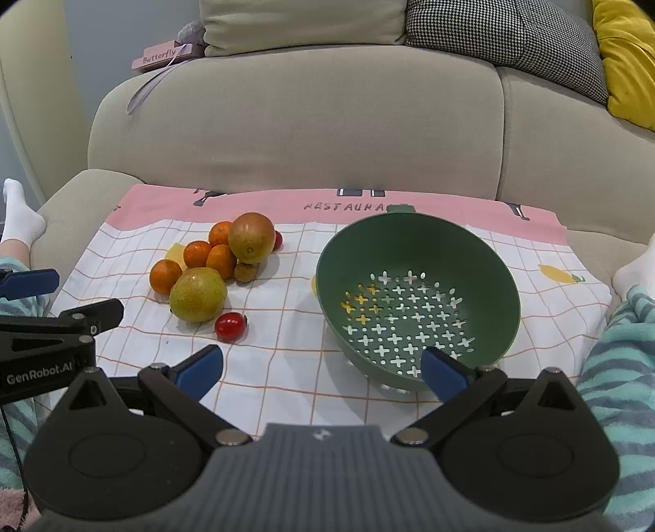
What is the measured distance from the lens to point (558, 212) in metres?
0.482

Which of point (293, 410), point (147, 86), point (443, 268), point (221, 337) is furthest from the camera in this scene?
point (147, 86)

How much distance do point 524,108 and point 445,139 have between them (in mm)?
188

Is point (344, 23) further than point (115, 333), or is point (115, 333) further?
point (344, 23)

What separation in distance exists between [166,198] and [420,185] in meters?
0.496

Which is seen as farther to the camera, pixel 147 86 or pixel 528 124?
pixel 147 86

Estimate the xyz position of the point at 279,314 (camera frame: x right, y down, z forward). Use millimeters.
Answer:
(-49, 43, 340)

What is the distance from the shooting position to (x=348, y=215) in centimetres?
47.3

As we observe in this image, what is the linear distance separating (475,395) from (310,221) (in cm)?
41.5

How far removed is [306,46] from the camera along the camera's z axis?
0.475m

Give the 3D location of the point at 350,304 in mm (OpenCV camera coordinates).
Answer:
(30, 31, 337)

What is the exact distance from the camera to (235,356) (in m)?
0.304

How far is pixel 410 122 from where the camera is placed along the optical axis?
474 mm

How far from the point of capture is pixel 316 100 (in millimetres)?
481

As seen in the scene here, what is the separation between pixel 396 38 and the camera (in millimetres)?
458

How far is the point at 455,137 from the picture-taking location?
1.546 ft

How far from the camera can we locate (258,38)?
1.506 feet

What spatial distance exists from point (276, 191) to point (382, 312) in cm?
31.7

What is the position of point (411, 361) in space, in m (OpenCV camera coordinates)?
(0.090, 0.087, 0.294)

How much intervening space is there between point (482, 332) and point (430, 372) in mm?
206

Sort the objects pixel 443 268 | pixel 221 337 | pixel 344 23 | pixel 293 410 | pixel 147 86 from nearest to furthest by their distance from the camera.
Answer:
pixel 293 410 → pixel 221 337 → pixel 443 268 → pixel 344 23 → pixel 147 86

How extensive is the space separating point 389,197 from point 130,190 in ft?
1.808

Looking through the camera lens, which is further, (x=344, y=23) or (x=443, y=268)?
(x=344, y=23)
